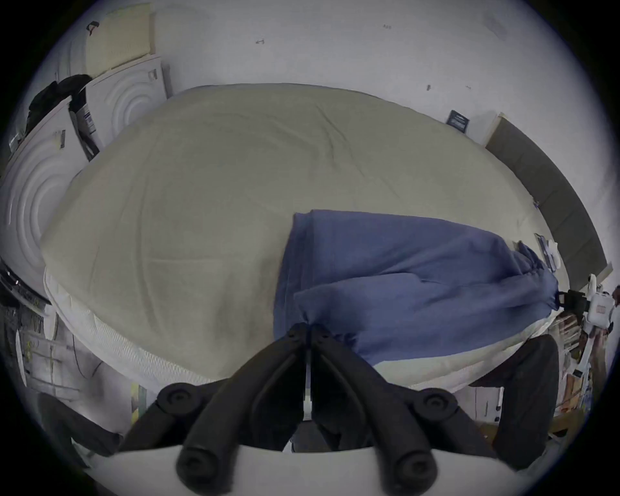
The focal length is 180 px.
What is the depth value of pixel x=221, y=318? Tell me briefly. Somewhere near 147 mm.
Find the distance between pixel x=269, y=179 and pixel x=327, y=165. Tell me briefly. Estimated: 92 mm.
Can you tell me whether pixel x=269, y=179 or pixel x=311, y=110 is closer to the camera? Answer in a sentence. It looks like pixel x=269, y=179 is nearer.
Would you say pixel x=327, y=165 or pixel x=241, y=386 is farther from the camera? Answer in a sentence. Pixel x=327, y=165 sits farther back.
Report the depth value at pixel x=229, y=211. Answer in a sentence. The camera is 197 mm from pixel x=229, y=211.
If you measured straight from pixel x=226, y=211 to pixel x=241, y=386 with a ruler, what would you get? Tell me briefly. ~188 mm
